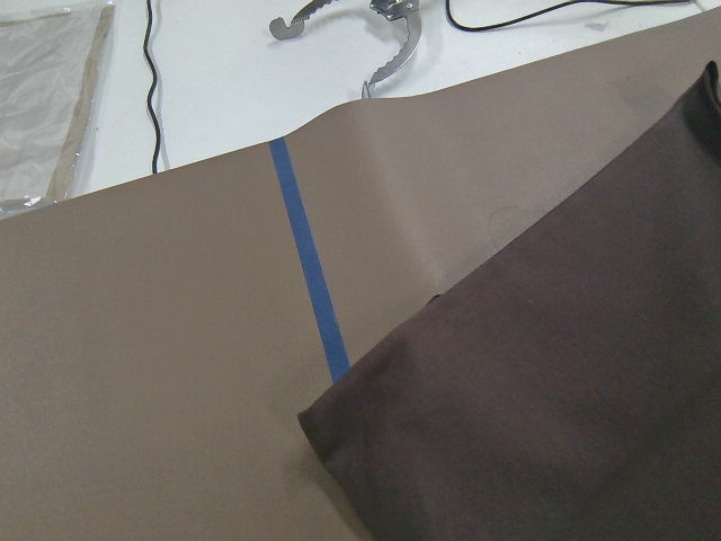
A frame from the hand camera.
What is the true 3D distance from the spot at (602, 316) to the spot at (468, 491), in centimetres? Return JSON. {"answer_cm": 10.5}
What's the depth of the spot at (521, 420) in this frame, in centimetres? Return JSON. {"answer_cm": 23.2}
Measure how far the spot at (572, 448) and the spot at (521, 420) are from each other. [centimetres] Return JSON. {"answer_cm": 2.3}
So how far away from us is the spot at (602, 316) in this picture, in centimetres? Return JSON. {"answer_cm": 25.0}
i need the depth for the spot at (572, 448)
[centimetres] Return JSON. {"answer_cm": 22.4}
